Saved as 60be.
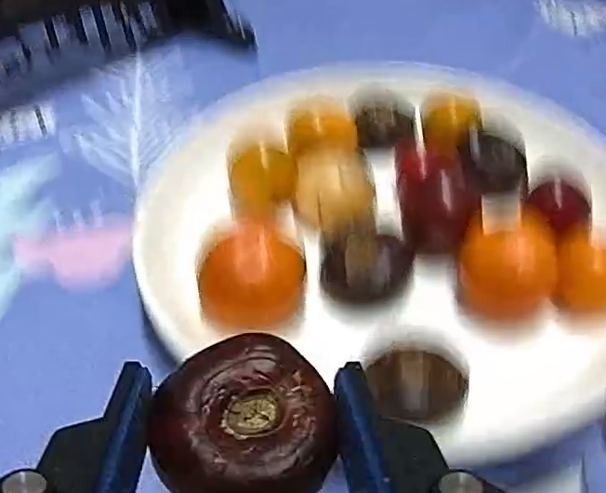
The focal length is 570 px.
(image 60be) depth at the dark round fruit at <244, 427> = 110 mm
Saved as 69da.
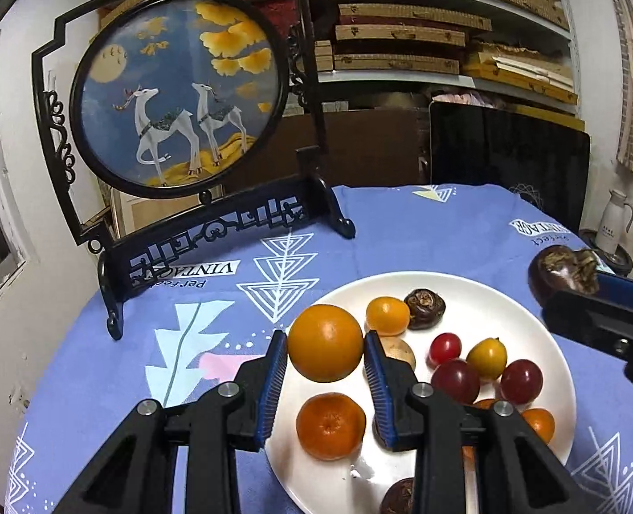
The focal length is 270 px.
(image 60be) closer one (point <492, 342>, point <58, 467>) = Point <58, 467>
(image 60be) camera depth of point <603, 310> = 227 mm
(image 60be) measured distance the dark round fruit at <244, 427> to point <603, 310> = 186 mm
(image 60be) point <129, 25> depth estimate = 472 mm
